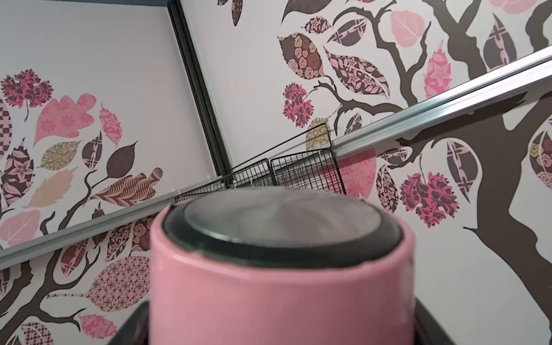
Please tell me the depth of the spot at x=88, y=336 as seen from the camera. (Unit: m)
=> 0.676 meters
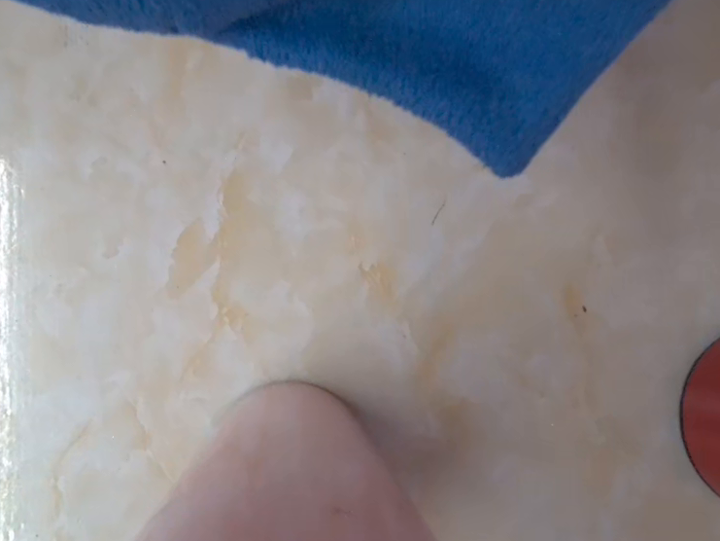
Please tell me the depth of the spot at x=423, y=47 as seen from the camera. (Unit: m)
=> 0.128 meters
